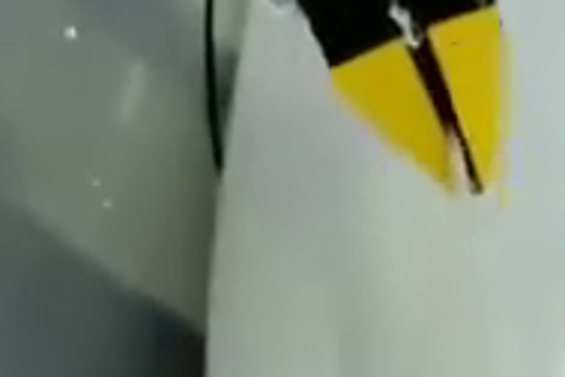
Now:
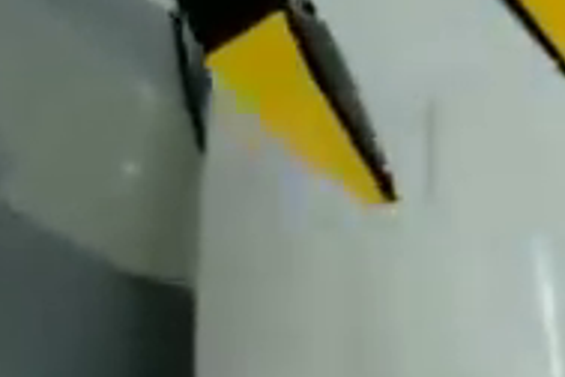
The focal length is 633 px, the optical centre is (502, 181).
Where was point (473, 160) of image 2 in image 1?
[484, 258]
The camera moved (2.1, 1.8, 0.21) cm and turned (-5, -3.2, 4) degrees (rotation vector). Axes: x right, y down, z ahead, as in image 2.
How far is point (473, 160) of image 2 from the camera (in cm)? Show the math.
Match in image 1: (484, 258)
Lens distortion: small
With the camera's turn undone = (484, 258) rotated by (5, 3.2, -4) degrees = (523, 202)
Disparity in x = 523 − 473 = 50 px
Pixels from centre = 523 − 502 = 21 px
Depth = (focal length × move right − pixels from centre × move ahead) ÷ disparity = (633 × 2.1 − 21 × 0.21) ÷ 50 = (1329.3 − 4.41) ÷ 50 = 1324.89 ÷ 50 = 26.5 cm
